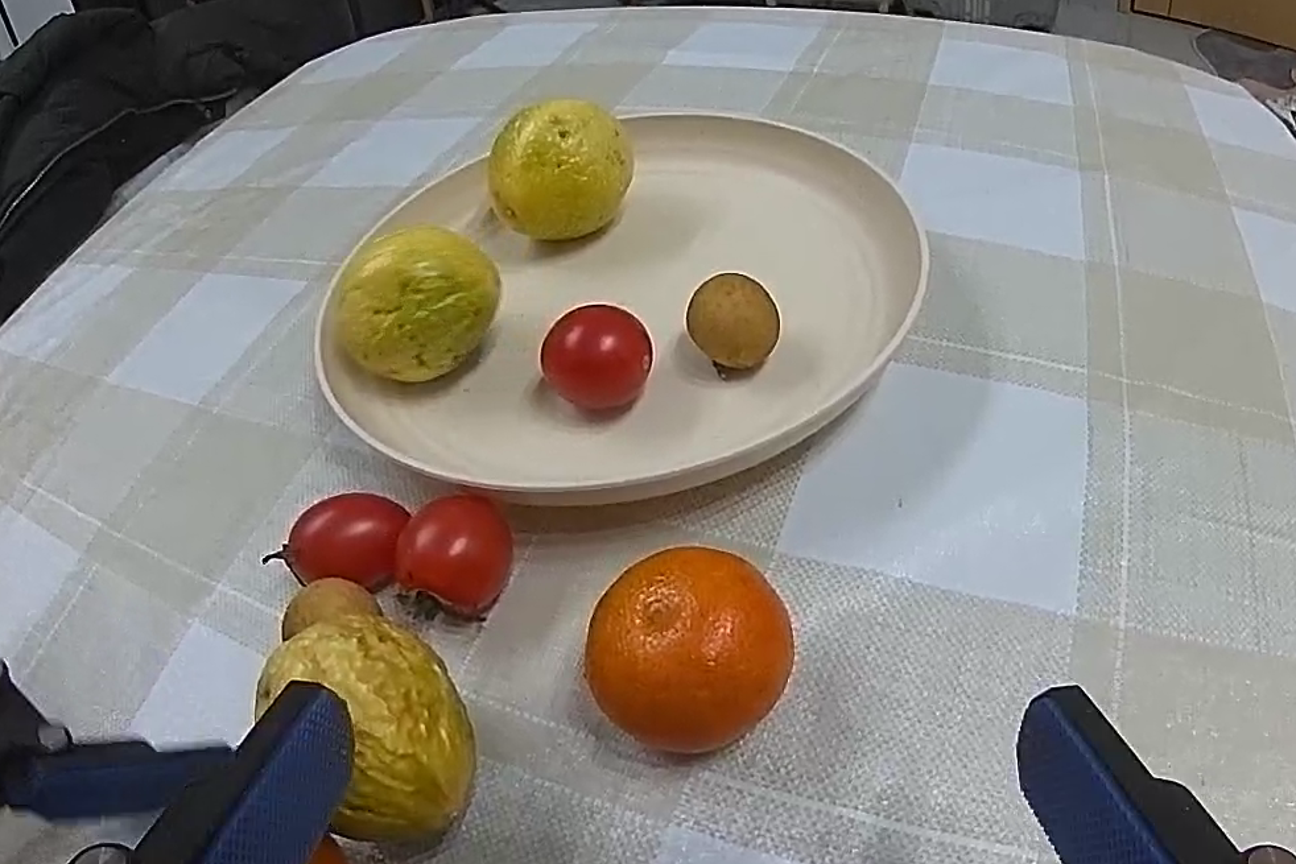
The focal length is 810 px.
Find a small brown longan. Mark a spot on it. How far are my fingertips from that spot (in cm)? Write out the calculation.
Where the fingertips would meet: at (692, 695), depth ~ 12.9 cm
Small brown longan: at (730, 318), depth ~ 23.7 cm
Forward = object depth - fingertip depth = 23.7 - 12.9 = 10.8 cm
Right of the fingertips ~ 1.2 cm
Down from the fingertips ~ -8.2 cm
Straight-line distance = sqrt(forward**2 + right**2 + down**2) = sqrt(10.8**2 + 1.2**2 + (-8.2)**2) = 13.6 cm
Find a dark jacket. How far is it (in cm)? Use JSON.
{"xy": [29, 178], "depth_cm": 56.3}
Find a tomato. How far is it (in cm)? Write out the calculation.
Pixel: (594, 354)
Edges: (557, 321), (641, 395)
Size in the image = sqrt((641 - 557)**2 + (395 - 321)**2) = 112 px
Physical size ~ 3.3 cm
Distance from the camera = focal length * physical size / size in the image = 810 * 3.3 / 112 = 23.9 cm
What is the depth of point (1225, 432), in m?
0.22
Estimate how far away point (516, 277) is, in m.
0.30
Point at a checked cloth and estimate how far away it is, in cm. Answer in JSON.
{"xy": [1109, 483], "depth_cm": 21.0}
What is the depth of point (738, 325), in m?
0.24
